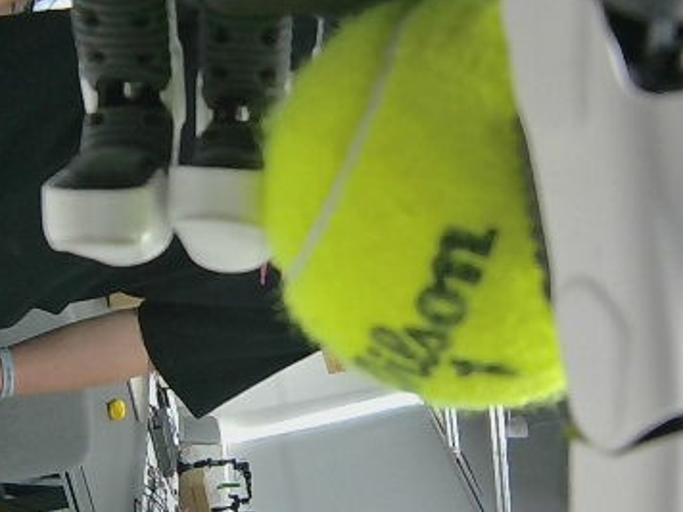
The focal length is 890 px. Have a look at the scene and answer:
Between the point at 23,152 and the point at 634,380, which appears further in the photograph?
the point at 23,152

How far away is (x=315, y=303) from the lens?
104mm

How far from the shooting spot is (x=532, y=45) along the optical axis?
73 mm

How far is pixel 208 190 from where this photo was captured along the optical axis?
136 millimetres

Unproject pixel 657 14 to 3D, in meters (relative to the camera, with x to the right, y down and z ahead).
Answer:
(0.023, -0.018, 0.067)

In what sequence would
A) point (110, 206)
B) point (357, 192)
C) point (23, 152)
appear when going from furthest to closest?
1. point (23, 152)
2. point (110, 206)
3. point (357, 192)

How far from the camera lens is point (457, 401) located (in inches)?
4.18

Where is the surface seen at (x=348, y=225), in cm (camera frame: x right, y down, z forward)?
(0.1, -0.3, 9.7)

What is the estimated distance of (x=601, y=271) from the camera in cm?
7.3

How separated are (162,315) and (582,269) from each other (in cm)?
102.4

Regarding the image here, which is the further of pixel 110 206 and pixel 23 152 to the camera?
pixel 23 152

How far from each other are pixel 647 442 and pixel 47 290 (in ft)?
3.387

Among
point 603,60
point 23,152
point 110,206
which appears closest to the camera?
point 603,60

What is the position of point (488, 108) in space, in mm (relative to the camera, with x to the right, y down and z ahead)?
(14, -14, 87)

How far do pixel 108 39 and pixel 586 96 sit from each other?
10.7cm

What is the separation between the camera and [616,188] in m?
0.071

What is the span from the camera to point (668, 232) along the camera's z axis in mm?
71

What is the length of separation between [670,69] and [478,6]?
0.90 inches

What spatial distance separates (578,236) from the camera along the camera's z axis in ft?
0.244

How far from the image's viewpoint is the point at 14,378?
3.358 ft

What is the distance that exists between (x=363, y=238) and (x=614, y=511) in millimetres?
36

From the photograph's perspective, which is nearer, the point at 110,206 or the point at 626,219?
the point at 626,219
